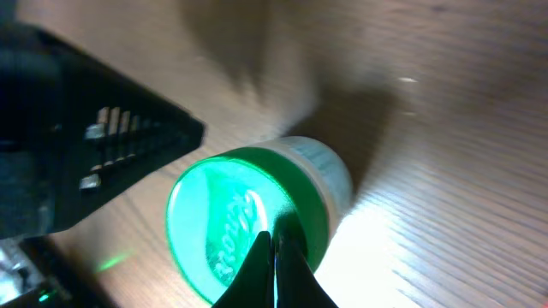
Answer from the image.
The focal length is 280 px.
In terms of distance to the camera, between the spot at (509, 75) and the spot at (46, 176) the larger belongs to the spot at (509, 75).
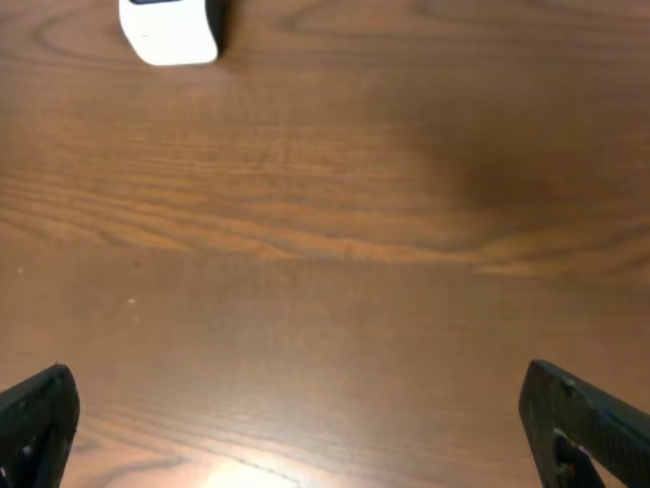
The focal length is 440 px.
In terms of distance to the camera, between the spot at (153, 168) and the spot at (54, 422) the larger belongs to the spot at (153, 168).
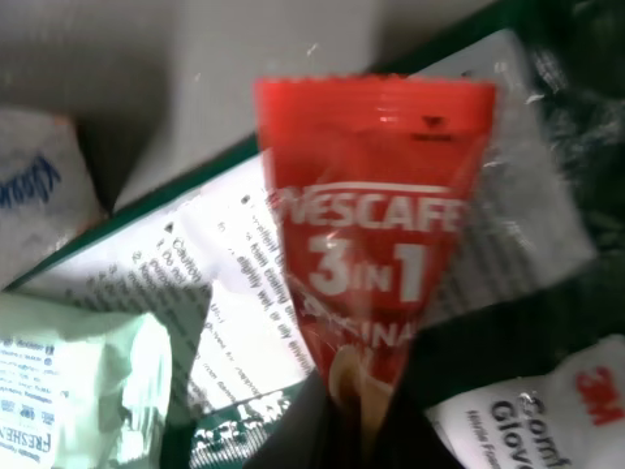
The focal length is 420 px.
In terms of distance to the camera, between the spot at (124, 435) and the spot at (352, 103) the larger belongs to the spot at (124, 435).
